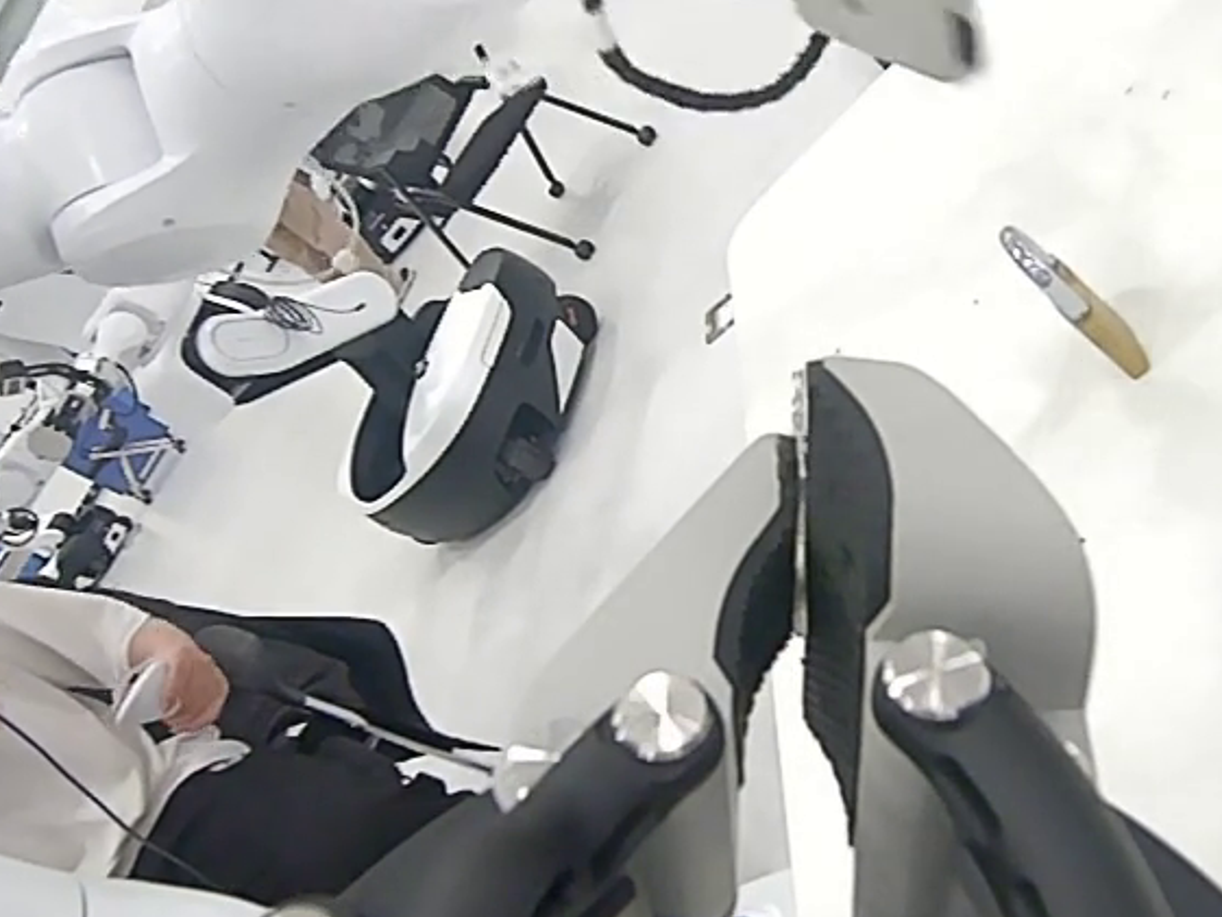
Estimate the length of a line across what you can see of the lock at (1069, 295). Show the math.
Physical span ≈ 7.1 cm
Edge pixels: (1003, 229), (1146, 372)
Span in the image = √((1146 − 1003)² + (372 − 229)²) = 202 px
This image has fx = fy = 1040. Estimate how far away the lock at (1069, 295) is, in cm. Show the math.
Distance from the camera = focal length × physical span ÷ span in the image = 1040 × 7.1 ÷ 202 = 36.6 cm
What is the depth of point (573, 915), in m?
0.077
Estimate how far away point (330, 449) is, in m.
3.925
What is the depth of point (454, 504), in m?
2.650
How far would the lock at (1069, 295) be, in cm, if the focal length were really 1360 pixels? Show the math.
Distance from the camera = focal length × physical span ÷ span in the image = 1360 × 7.1 ÷ 202 = 47.8 cm
